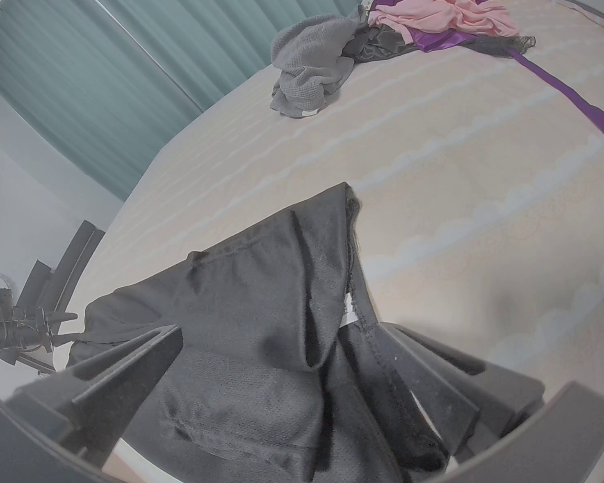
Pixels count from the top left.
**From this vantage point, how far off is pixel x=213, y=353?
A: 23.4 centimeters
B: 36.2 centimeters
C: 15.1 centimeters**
C

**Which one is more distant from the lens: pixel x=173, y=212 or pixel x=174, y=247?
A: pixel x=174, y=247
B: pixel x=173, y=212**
B

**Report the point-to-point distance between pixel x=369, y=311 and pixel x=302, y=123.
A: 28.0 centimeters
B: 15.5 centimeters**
A

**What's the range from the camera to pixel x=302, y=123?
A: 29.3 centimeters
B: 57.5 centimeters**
A

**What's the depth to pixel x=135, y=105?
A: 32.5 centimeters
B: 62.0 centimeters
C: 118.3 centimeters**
C

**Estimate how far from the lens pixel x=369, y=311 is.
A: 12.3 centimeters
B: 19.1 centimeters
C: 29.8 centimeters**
A

